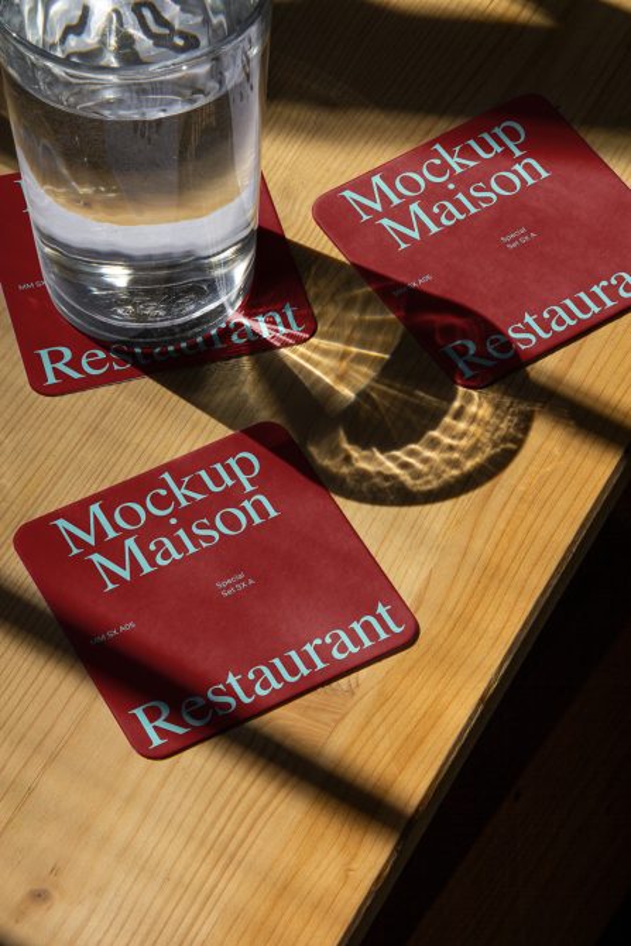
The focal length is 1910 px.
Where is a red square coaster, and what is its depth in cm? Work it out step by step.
Position in the image: (213, 588)
Edges: (44, 596), (391, 585)
Size in pixels = sqrt((391 - 44)^2 + (596 - 585)^2) = 347 px
True size ≈ 10.6 cm
Depth = focal length * true size / size in pixels = 1910 * 10.6 / 347 = 58.3 cm
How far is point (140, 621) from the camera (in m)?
0.576
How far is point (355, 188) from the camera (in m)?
0.662
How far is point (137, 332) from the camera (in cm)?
62.1
